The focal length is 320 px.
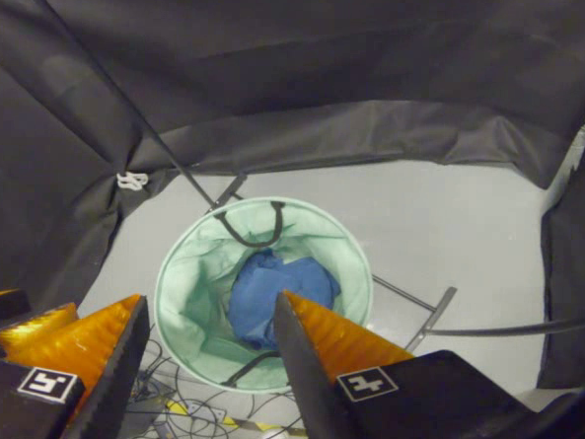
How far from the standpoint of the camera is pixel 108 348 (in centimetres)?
9.2

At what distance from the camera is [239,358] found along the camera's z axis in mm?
370

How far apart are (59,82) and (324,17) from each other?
0.632 meters

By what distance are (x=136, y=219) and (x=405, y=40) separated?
1.099 metres

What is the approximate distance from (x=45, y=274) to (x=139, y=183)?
58.2cm

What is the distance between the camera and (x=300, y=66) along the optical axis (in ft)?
2.030

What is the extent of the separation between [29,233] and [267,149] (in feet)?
2.969

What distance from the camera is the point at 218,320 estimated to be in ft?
1.552

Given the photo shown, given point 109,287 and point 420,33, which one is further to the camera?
point 109,287

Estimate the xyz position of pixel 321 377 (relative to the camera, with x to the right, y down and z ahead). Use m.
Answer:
(0.013, 0.059, 0.093)

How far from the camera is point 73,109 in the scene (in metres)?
0.626

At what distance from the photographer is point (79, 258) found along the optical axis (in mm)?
1050

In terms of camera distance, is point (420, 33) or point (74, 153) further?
point (74, 153)

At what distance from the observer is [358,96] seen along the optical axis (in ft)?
2.373

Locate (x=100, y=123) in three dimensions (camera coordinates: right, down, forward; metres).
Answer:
(-0.509, -0.286, 0.698)

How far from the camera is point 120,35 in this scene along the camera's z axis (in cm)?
45.9

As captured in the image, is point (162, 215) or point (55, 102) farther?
point (162, 215)
